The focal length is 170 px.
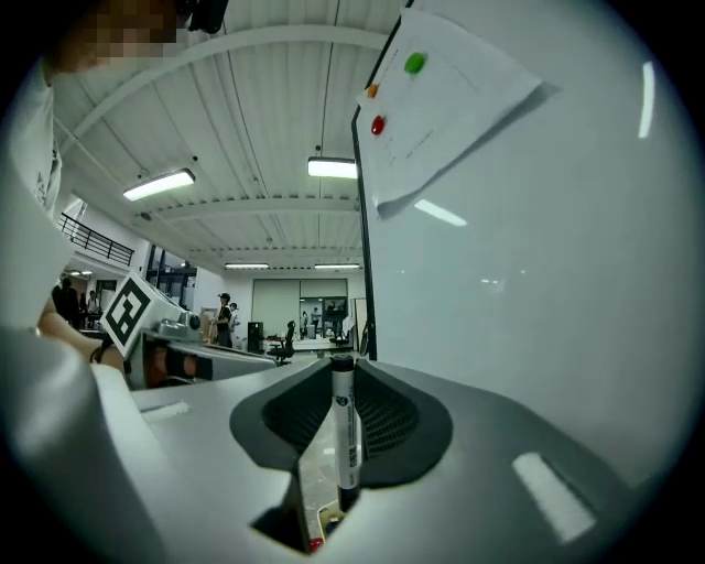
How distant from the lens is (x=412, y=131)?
5.41 inches

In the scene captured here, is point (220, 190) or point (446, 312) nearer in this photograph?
point (446, 312)

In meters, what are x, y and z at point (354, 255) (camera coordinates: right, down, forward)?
(0.067, -0.607, 4.086)

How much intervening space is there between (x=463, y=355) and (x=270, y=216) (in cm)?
299.0

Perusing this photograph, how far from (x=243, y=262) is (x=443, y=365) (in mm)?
4777

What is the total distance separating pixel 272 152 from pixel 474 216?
6.605 ft

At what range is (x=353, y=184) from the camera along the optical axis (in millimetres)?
2009

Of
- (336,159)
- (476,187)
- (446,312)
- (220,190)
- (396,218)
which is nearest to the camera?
(476,187)

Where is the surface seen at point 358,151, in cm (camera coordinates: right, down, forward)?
(1.4, -25.9, 28.8)

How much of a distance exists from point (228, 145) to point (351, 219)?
2.103 m

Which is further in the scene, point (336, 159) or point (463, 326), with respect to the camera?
point (336, 159)

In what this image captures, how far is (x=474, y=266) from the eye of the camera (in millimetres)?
92

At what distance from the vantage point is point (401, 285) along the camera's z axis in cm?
16.8

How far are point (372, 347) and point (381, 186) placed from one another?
0.220 metres

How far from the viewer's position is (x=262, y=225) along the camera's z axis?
2730 millimetres

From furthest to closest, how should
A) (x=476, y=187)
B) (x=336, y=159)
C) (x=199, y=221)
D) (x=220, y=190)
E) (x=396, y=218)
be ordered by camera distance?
(x=199, y=221) → (x=220, y=190) → (x=336, y=159) → (x=396, y=218) → (x=476, y=187)

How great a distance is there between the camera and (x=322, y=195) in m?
2.173

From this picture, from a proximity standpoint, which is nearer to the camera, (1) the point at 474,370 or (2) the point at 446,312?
(1) the point at 474,370

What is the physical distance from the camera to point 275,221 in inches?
105.44

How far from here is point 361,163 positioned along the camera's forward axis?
0.899 ft

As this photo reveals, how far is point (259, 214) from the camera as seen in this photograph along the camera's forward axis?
2.394 metres

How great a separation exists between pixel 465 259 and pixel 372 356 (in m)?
0.172

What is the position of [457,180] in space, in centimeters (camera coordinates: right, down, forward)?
(7.7, -7.2, 9.8)
